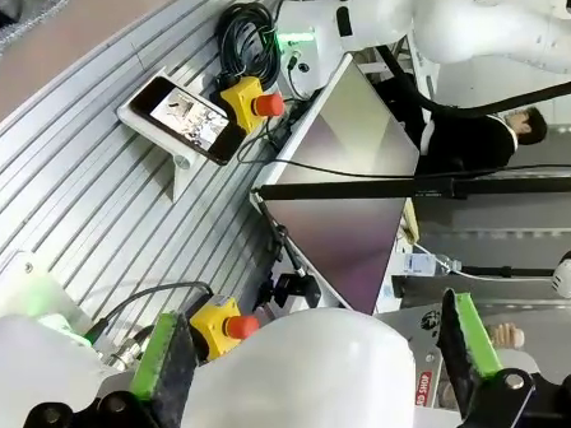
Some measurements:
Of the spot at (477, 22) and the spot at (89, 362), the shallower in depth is the spot at (89, 362).
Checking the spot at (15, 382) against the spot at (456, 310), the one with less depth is the spot at (456, 310).
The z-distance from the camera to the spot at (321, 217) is 89.2 cm.
